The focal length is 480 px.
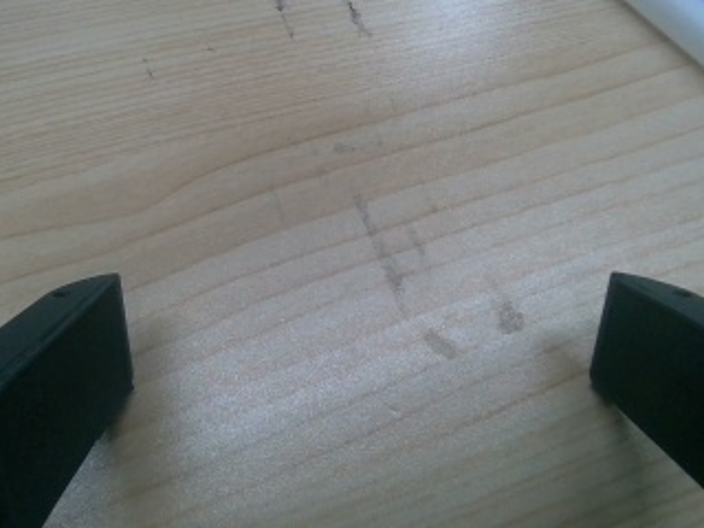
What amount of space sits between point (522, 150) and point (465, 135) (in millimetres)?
15

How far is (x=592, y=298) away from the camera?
112mm

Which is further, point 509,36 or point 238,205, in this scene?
point 509,36

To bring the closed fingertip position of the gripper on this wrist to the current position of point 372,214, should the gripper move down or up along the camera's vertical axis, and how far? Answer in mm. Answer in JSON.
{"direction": "up", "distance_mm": 20}

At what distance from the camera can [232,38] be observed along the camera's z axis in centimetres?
14.0

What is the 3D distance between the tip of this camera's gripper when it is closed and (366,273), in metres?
0.007

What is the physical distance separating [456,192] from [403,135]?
0.070 feet

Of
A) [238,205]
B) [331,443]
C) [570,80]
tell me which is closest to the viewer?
[331,443]

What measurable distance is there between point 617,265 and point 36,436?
120 mm

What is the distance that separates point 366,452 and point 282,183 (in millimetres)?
66

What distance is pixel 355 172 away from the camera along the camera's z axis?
0.122 m

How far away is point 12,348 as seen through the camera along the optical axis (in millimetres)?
59

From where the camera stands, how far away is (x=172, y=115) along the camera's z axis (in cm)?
12.7

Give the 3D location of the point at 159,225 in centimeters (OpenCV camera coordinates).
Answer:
(-4.7, -0.9, 11.2)

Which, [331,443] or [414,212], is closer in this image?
[331,443]

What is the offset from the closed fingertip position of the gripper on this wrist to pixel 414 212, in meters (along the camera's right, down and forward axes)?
(0.015, -0.020, 0.005)

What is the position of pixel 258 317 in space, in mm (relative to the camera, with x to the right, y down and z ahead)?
(-21, 12, 105)

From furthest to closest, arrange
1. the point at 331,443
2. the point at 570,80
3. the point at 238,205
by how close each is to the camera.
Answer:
1. the point at 570,80
2. the point at 238,205
3. the point at 331,443

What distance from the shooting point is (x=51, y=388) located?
0.062 m

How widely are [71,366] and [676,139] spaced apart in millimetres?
152

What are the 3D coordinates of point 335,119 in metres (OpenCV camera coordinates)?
(-0.005, -0.039, 0.129)

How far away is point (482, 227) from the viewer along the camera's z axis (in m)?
0.118

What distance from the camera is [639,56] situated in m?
0.147

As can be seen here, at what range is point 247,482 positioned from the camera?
9.1 cm

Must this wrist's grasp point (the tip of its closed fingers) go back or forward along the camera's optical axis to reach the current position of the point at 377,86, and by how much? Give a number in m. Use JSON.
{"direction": "forward", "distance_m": 0.021}

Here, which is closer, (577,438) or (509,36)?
(577,438)

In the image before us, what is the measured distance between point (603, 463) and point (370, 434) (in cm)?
4.6
